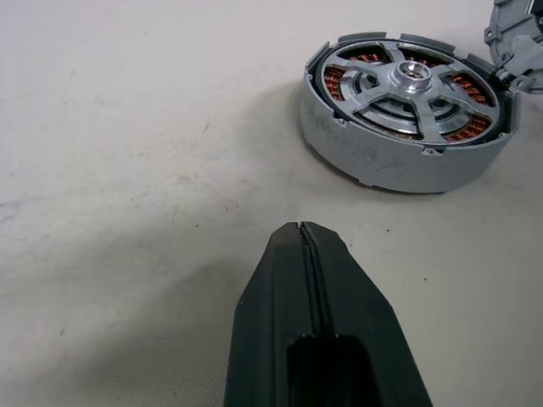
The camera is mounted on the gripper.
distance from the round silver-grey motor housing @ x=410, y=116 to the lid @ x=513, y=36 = 5.9 centimeters
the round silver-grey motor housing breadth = 8.7 centimeters
